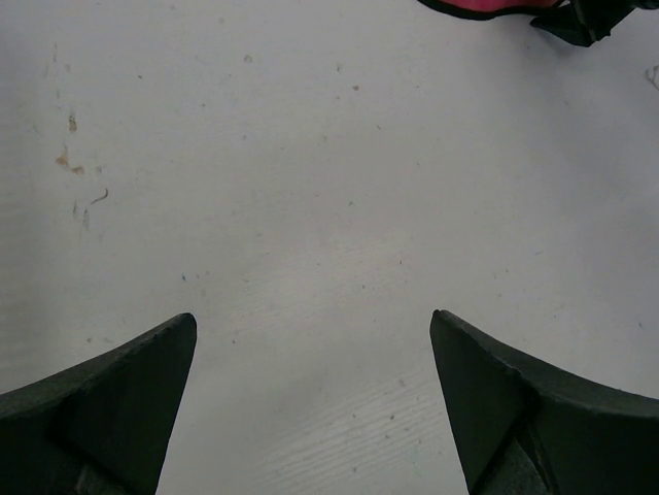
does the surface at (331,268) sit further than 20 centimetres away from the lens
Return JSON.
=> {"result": true}
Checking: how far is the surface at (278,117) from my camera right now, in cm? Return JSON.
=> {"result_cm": 37.1}
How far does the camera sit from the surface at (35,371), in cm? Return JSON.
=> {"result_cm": 27.3}
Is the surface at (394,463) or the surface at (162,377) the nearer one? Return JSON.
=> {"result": "surface at (162,377)"}
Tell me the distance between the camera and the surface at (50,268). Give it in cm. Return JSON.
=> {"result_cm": 29.0}
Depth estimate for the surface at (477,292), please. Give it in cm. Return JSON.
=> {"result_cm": 38.4}
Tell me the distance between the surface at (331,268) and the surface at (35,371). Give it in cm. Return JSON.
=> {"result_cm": 22.7}
